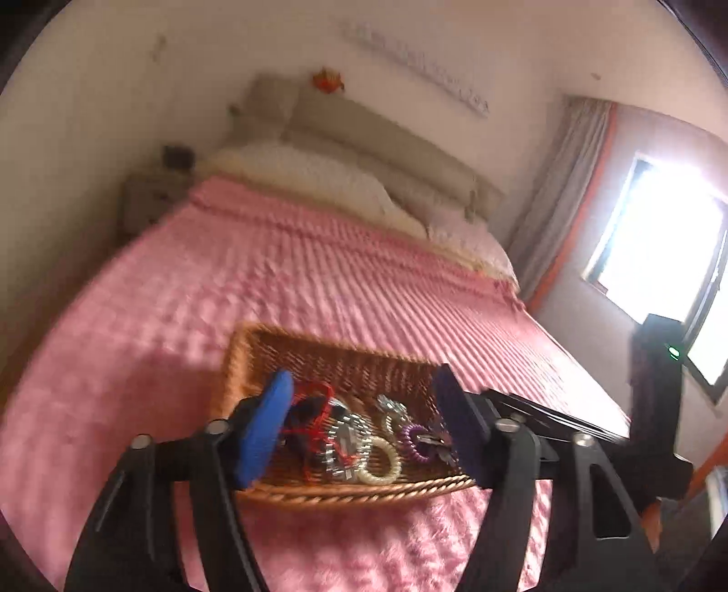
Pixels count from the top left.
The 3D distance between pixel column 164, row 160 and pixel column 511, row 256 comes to 2665mm.
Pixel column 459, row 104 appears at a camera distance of 1496mm.
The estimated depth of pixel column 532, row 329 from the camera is 1111mm.
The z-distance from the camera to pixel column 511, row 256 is 2135mm.
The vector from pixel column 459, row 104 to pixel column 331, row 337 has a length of 1908mm.
